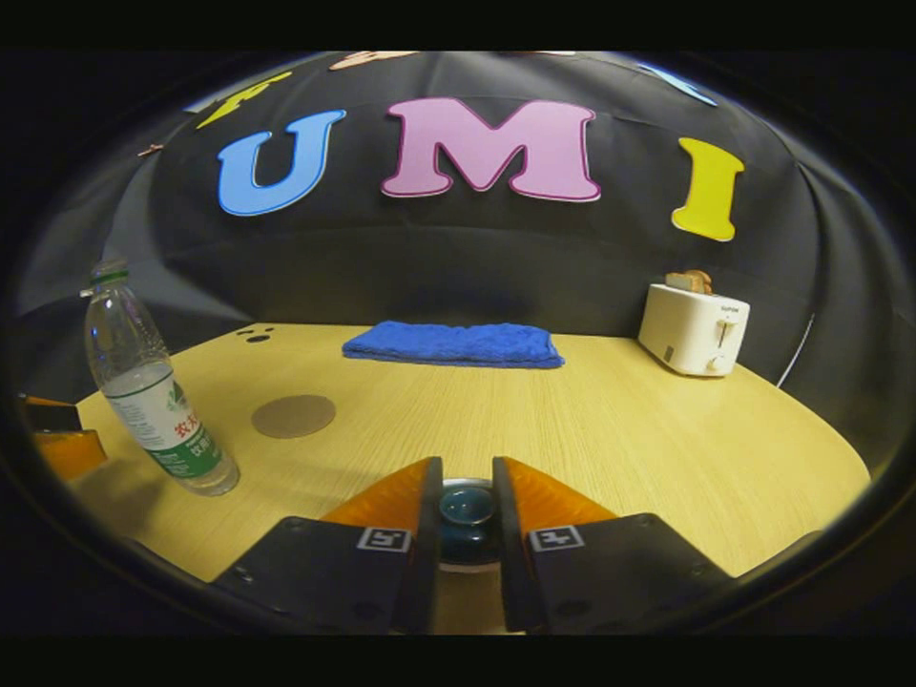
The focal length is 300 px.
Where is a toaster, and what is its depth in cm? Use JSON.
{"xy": [693, 327], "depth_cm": 39.7}
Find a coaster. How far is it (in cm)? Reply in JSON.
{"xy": [293, 416], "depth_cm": 31.4}
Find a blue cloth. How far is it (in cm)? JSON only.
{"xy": [452, 343], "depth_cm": 54.3}
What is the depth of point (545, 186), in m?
0.479
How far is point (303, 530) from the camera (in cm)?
6.5
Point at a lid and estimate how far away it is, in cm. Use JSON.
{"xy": [467, 504], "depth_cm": 10.9}
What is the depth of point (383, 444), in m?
0.281
